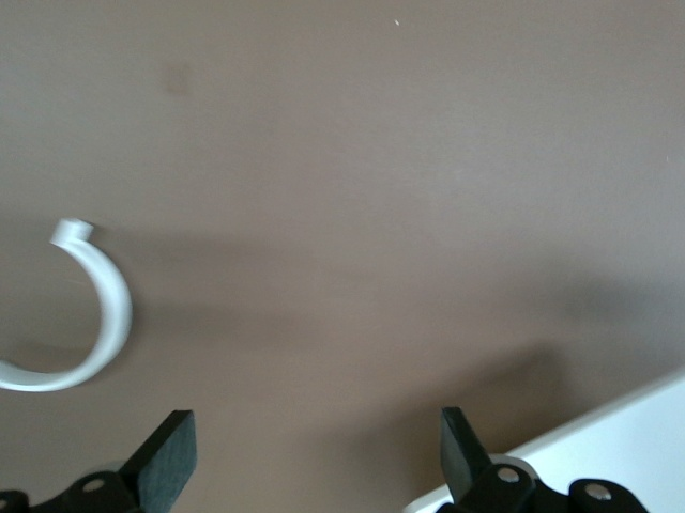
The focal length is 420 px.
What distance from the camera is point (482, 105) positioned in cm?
41.7

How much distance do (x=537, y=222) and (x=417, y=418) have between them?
0.833 feet

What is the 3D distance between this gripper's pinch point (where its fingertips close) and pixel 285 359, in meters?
0.290

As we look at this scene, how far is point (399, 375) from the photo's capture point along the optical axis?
45.9cm

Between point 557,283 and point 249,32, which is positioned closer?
point 249,32

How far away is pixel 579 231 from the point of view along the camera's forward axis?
1.470 feet

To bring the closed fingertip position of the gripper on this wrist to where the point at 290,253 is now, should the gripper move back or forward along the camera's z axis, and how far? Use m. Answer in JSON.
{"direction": "forward", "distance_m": 0.263}

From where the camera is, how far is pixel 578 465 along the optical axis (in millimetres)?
327

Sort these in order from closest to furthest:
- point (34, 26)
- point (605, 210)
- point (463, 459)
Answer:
point (463, 459) → point (34, 26) → point (605, 210)

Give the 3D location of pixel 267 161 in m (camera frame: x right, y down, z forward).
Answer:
(-0.078, -0.098, 0.410)

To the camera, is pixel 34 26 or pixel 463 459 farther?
pixel 34 26

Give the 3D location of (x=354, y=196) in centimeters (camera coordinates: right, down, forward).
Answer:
(0.9, -6.6, 42.2)

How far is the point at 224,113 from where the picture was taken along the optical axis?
0.399 m

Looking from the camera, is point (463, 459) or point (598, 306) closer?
point (463, 459)

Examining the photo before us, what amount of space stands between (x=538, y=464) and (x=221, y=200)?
0.364 m

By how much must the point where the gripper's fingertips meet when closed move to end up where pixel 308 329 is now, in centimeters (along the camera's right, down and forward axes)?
(-2.9, 1.1, 27.8)

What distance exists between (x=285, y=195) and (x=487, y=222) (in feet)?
0.700

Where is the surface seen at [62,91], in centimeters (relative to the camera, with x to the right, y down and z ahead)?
(-26.4, -15.9, 38.4)

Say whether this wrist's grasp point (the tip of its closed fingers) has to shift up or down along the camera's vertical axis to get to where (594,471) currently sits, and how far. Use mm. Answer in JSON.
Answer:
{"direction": "down", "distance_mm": 107}

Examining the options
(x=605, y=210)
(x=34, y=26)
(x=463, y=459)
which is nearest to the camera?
(x=463, y=459)

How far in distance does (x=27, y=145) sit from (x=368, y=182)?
328 mm

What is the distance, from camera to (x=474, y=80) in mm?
412

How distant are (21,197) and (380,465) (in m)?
0.468

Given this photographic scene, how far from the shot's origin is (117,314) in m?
0.416

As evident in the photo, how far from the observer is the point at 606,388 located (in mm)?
482

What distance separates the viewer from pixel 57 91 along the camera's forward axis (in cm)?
38.3

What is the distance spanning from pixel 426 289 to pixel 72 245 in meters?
0.357
